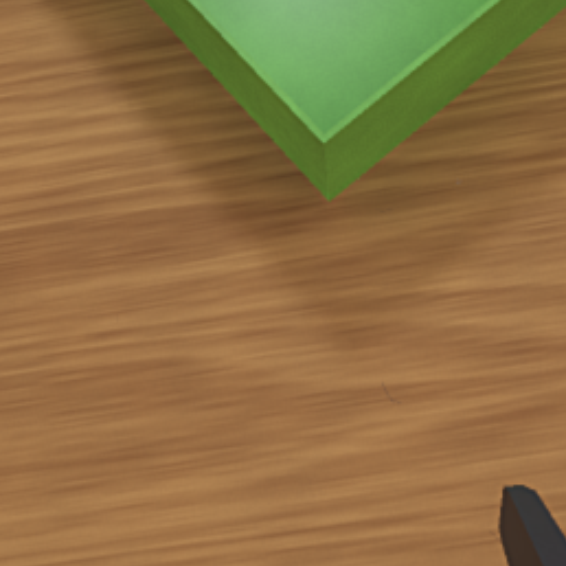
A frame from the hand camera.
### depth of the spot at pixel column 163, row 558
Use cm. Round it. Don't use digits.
thirty-one centimetres

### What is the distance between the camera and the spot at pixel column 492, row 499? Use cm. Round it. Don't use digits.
thirty-one centimetres

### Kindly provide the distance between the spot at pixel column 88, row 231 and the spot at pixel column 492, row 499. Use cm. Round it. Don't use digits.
fifteen centimetres

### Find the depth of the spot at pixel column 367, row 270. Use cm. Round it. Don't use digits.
thirty-three centimetres

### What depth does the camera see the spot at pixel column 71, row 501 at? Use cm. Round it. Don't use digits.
thirty-two centimetres

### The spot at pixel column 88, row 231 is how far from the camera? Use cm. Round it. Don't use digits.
thirty-four centimetres

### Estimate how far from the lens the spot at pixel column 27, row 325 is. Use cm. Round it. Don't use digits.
thirty-three centimetres

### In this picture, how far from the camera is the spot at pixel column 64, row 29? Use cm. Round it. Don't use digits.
thirty-six centimetres

